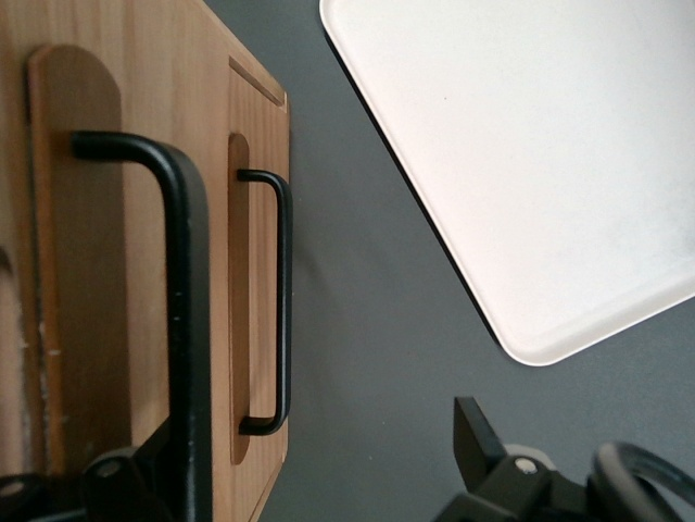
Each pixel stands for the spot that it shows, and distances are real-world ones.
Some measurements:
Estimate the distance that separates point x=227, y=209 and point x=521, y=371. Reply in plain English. Measured point to point, point x=227, y=209 and point x=521, y=371 are 0.295 m apart.
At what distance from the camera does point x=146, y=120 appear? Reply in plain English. Relative to the camera, point x=146, y=120 sits at a depth of 0.152 m.
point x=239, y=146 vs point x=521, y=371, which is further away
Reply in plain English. Between point x=521, y=371 and point x=239, y=146, the one that lies farther from the camera is point x=521, y=371.
